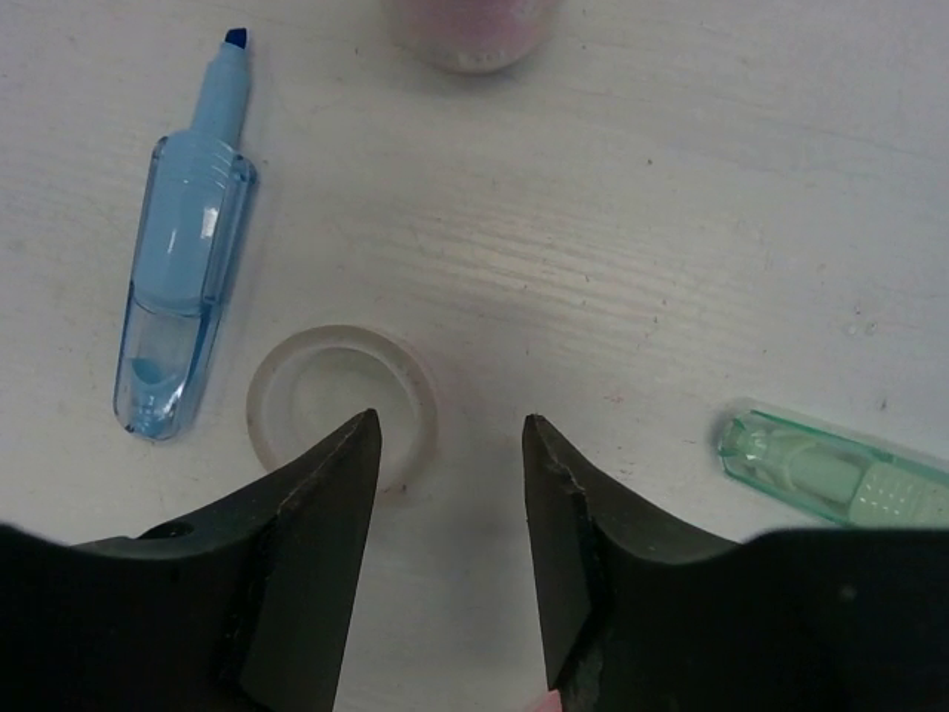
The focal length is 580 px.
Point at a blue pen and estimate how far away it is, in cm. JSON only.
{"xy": [196, 208], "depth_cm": 15.4}
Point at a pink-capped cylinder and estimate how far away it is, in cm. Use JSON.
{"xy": [460, 36], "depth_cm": 13.6}
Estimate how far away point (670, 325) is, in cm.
16.7
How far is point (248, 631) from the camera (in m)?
0.064
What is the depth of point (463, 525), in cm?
17.4
